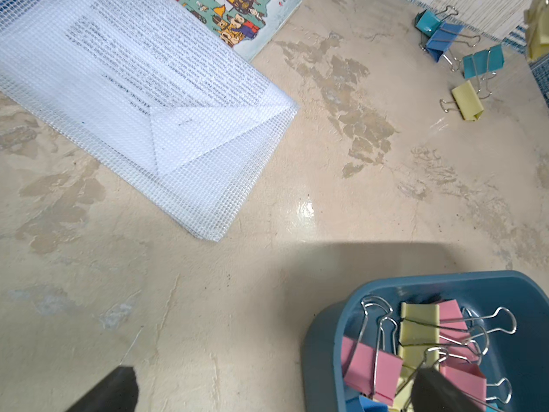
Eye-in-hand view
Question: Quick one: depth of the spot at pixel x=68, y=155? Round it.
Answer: 21 centimeters or so.

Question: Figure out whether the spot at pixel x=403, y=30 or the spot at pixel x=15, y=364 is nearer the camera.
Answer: It looks like the spot at pixel x=15, y=364 is nearer.

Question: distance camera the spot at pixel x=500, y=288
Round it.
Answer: It's roughly 26 centimeters from the lens.

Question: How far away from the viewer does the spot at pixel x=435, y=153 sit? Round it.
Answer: That's 38 centimeters.

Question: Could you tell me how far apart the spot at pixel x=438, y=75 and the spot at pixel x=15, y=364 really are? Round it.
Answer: About 57 centimeters.

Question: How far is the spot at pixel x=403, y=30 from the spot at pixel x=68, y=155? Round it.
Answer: Straight line: 49 centimeters.

